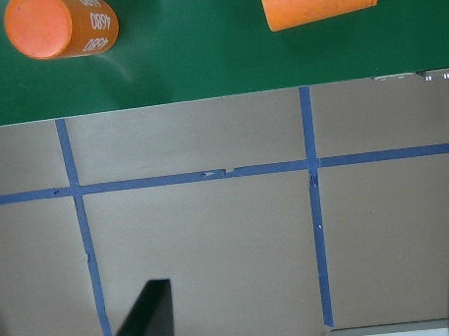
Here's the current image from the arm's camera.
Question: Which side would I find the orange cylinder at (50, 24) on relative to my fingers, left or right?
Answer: left

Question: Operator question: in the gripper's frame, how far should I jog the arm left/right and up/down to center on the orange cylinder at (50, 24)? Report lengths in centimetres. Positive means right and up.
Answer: (-15.6, 10.5)

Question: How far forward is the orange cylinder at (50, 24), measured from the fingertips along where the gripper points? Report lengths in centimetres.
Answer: 14.4

